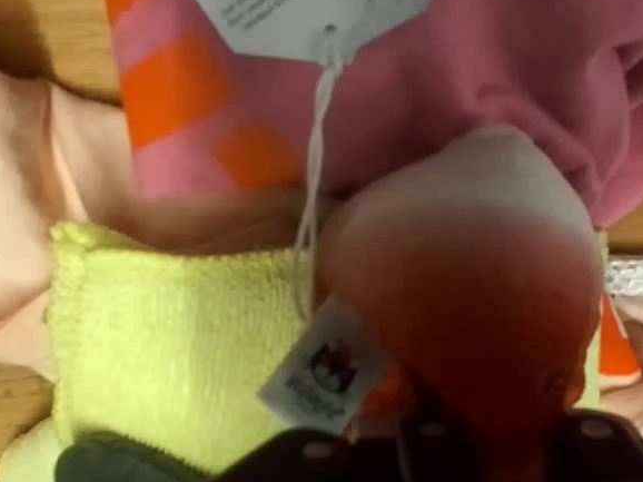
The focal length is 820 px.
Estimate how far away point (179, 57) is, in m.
0.161
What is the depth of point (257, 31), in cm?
15.8
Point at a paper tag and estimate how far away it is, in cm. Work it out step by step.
Location: (328, 374)
Opposite edges: (292, 347), (365, 399)
Size in the image = √((365 − 292)² + (399 − 347)²) = 90 px
Real size ≈ 1.7 cm
Depth = focal length × real size ÷ size in the image = 820 × 1.7 ÷ 90 = 15.5 cm
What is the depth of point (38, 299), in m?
0.225
